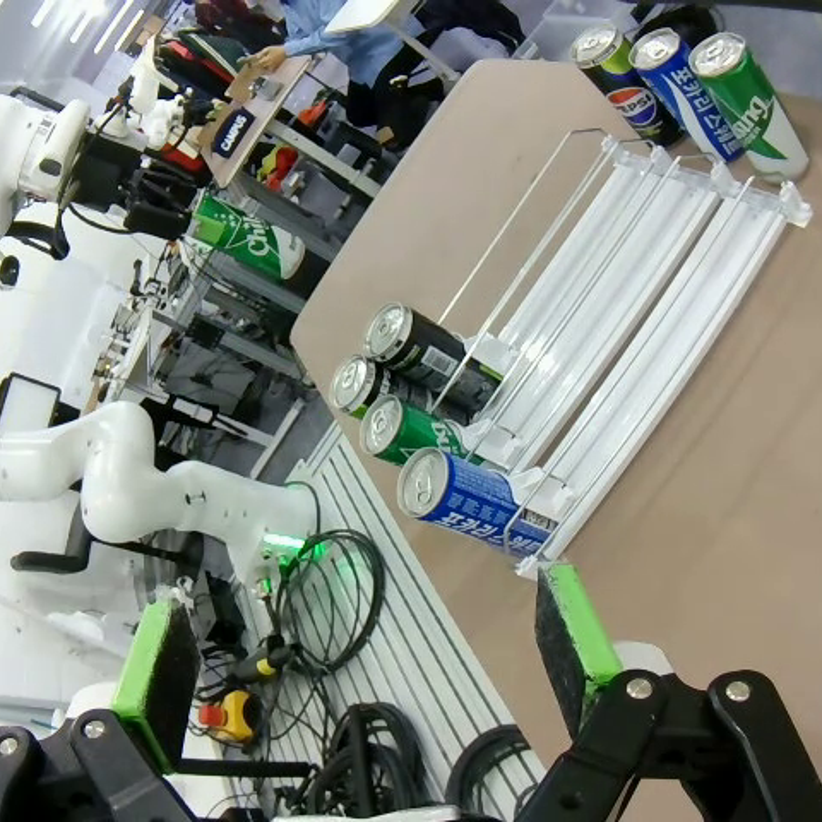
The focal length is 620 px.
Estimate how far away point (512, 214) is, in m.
0.709
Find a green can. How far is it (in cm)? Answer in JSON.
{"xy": [725, 67], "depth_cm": 36.0}
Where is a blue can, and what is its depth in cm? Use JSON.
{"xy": [447, 492], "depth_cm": 41.8}
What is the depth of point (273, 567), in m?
1.011
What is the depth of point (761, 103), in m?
0.372
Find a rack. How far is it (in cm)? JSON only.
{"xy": [649, 257], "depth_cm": 51.7}
